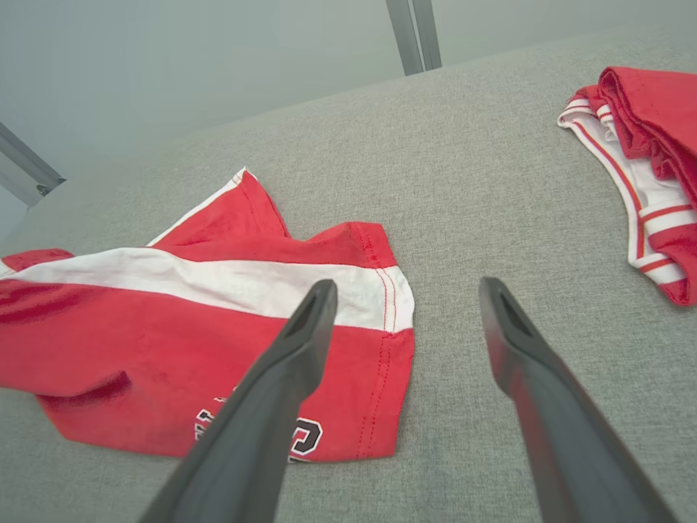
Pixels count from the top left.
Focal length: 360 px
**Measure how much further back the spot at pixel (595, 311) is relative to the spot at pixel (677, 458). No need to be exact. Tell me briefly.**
Around 0.04 m, I think.

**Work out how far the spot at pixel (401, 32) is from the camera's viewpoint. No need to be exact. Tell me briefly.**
About 0.64 m.

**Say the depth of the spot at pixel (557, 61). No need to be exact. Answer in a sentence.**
It's 0.32 m away.

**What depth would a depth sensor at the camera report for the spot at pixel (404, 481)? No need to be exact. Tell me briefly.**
Maybe 0.17 m.

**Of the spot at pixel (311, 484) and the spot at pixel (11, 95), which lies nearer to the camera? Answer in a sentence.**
The closer one is the spot at pixel (311, 484).

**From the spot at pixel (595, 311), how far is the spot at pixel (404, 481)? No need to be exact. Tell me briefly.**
Around 0.13 m, point to point.

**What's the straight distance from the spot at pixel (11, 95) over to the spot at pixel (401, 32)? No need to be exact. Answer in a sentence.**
They're about 0.89 m apart.

